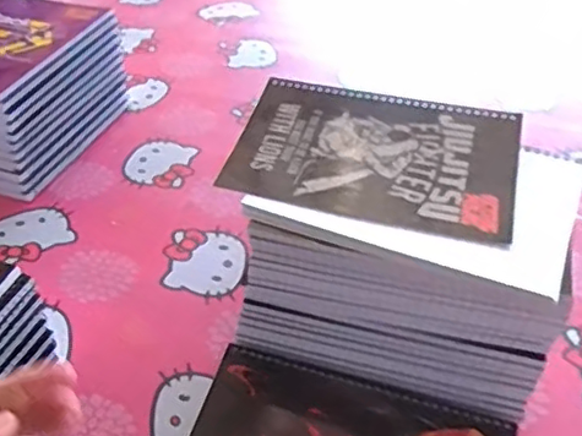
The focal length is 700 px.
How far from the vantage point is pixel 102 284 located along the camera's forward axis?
580 millimetres

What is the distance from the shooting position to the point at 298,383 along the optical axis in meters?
0.51

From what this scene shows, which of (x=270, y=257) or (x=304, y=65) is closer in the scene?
(x=270, y=257)

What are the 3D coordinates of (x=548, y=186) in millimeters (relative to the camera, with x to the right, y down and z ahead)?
(169, -22, 516)

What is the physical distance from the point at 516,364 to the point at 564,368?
0.237 ft

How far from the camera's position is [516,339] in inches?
19.24

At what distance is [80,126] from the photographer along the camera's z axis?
2.367ft

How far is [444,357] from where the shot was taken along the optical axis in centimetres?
50.4

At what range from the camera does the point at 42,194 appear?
2.191 feet

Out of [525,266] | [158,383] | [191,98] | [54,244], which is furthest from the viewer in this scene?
[191,98]

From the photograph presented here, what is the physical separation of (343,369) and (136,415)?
151mm

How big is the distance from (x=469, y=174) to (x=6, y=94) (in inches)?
15.54

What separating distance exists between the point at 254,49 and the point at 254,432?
572 millimetres

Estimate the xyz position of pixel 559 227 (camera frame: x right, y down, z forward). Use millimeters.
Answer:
(166, 5, 488)

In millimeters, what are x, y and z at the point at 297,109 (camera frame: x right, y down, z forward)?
(2, -87, 576)

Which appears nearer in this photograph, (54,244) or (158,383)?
(158,383)

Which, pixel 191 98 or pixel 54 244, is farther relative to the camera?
pixel 191 98

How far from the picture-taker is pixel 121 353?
0.53m

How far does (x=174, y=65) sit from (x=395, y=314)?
0.51m

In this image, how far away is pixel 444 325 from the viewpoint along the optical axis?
495mm

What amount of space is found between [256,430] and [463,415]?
137mm

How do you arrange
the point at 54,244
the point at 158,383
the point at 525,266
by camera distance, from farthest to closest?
the point at 54,244, the point at 158,383, the point at 525,266

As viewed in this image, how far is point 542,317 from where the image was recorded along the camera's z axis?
0.47 metres
